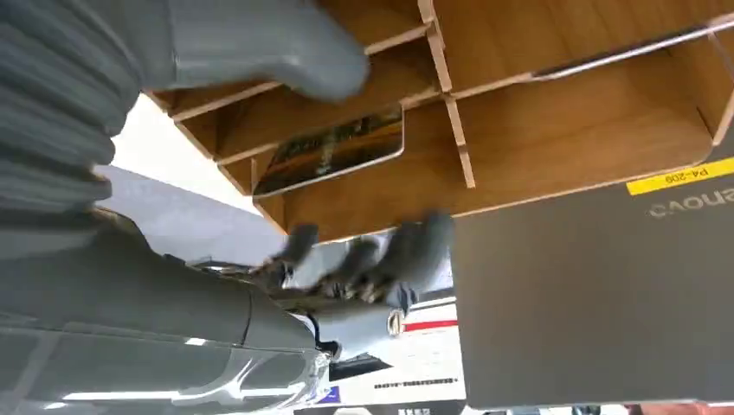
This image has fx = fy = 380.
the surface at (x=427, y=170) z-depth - 19.1cm
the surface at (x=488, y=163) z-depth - 17.8cm
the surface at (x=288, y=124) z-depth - 15.6cm
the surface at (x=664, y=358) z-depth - 21.7cm
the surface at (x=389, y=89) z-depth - 14.6cm
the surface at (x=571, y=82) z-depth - 17.4cm
